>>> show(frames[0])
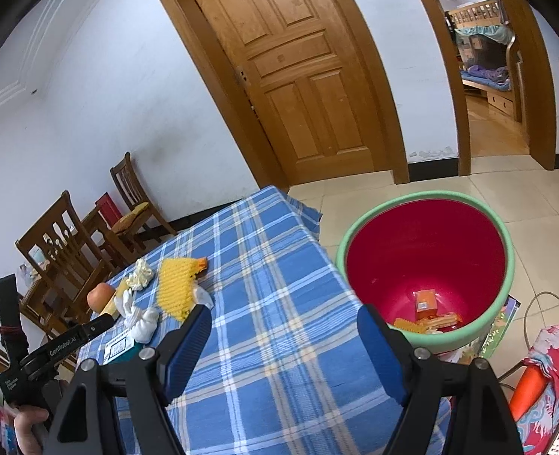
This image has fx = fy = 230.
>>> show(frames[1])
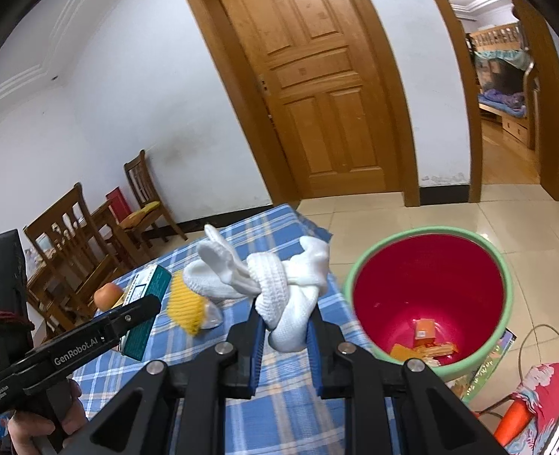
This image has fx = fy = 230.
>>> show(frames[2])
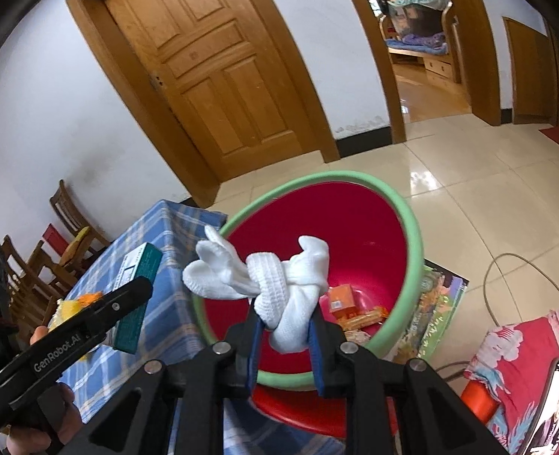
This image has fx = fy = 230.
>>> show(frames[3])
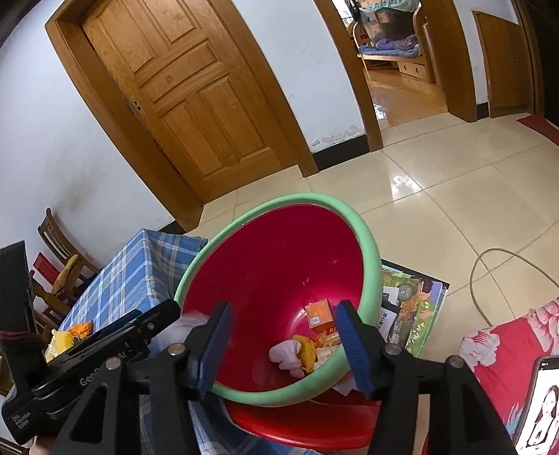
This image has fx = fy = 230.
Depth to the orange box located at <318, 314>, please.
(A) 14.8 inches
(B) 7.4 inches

(A)

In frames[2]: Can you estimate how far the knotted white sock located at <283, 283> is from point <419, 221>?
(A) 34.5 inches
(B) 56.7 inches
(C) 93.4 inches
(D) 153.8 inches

(A)

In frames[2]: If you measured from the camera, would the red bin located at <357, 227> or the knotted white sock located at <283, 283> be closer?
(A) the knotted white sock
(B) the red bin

(A)

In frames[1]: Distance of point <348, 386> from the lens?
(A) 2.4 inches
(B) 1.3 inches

(A)

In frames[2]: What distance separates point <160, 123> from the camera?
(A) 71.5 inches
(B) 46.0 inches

(B)

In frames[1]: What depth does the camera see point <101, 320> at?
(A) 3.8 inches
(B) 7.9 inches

(A)

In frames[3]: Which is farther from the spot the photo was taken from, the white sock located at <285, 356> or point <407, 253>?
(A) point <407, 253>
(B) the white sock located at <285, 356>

(A)

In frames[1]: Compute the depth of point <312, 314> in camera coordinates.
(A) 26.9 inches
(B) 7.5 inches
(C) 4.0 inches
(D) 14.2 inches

(C)

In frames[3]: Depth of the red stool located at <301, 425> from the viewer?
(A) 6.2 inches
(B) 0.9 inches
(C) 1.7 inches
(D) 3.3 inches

(A)

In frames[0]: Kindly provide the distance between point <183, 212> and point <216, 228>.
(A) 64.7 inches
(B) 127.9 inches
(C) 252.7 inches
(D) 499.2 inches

(A)

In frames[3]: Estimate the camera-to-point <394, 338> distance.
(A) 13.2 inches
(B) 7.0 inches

(A)

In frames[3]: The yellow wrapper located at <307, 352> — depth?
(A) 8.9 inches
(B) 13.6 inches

(B)

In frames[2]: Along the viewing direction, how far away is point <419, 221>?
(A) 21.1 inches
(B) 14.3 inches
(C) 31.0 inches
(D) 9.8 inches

(C)

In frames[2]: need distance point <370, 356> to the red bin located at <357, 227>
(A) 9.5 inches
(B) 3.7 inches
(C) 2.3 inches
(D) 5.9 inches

(A)

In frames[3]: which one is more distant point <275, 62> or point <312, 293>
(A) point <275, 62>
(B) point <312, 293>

(A)

